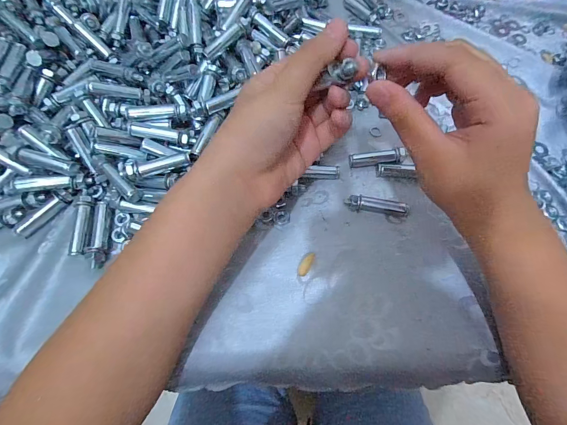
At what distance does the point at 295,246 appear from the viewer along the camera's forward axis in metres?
0.26

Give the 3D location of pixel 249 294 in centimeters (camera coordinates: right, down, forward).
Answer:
(-2.7, 6.5, 24.3)

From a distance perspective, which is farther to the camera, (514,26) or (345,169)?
(514,26)

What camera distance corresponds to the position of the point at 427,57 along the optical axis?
0.16m

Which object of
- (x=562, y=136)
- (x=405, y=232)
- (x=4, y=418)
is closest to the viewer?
(x=4, y=418)

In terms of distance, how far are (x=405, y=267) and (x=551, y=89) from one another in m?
0.26

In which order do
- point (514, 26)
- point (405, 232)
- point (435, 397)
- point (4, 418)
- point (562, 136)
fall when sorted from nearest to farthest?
point (4, 418) → point (405, 232) → point (562, 136) → point (514, 26) → point (435, 397)

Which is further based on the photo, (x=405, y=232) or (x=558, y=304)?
(x=405, y=232)

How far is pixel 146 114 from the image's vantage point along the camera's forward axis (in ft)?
0.87

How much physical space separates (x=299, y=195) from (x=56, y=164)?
0.652 ft

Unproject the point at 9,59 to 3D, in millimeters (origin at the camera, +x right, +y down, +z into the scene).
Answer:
(-244, -137, 274)

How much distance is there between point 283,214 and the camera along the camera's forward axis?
265 mm

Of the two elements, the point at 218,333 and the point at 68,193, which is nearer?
the point at 218,333

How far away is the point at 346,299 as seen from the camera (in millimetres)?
244

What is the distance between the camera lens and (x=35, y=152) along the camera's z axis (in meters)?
0.25

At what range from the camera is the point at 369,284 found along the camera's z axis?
0.25 m

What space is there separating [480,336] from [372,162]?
0.17 metres

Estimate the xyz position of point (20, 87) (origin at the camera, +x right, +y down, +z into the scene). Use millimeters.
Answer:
(-225, -107, 263)

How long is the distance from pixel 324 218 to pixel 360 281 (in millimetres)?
60

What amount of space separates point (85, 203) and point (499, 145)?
292mm

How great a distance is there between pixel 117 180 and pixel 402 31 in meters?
0.34

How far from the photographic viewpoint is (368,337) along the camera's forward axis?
9.22 inches

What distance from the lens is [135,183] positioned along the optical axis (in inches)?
10.02
